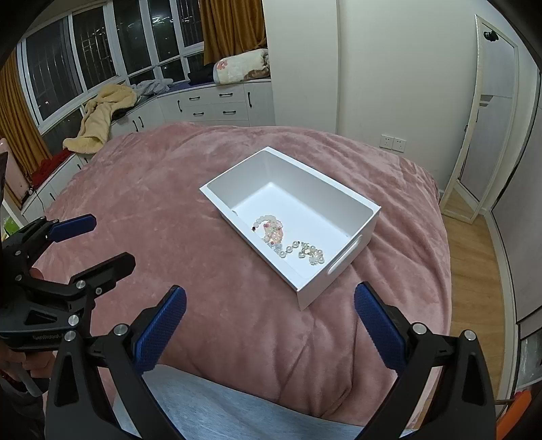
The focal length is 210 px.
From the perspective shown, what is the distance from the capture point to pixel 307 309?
1.024 feet

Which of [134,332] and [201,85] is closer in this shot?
[134,332]

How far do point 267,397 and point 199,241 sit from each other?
32.7cm

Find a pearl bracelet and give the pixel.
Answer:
(306, 252)

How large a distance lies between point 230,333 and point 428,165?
1.47 meters

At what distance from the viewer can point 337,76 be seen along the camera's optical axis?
838mm

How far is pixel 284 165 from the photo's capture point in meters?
0.42

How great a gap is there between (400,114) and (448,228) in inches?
32.14

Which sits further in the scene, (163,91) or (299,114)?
(163,91)

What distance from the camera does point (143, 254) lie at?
16.33 inches

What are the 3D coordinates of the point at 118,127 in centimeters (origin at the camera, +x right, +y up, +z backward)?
(-139.0, 88.7, -137.3)

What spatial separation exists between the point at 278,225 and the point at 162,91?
2.19m

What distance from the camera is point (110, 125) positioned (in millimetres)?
1293

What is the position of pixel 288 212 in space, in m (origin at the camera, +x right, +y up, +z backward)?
(0.038, 0.026, -0.451)

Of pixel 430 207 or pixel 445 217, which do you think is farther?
pixel 445 217

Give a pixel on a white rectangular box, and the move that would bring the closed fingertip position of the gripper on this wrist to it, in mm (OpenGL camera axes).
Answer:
(236, 176), offset (-75, 143, -319)

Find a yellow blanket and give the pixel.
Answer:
(101, 114)

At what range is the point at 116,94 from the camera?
135.5cm

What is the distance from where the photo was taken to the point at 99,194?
52.4 cm

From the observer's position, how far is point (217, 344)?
0.932 feet

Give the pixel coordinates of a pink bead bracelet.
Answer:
[271, 228]
